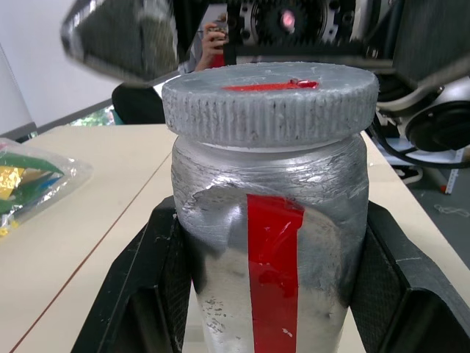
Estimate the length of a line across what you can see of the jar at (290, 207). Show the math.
Real size ~ 4.5 cm
Endpoints: (176, 207), (366, 207)
Size in pixels = 366 - 176 = 190 px
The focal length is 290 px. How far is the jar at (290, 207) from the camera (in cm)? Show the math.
Distance = focal length * real size / size in pixels = 290 * 4.5 / 190 = 6.9 cm
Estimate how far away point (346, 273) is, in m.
0.069
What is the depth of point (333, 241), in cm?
6.3
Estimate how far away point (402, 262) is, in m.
0.060
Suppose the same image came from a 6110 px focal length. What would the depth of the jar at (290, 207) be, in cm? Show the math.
Distance = focal length * real size / size in pixels = 6110 * 4.5 / 190 = 144.7 cm
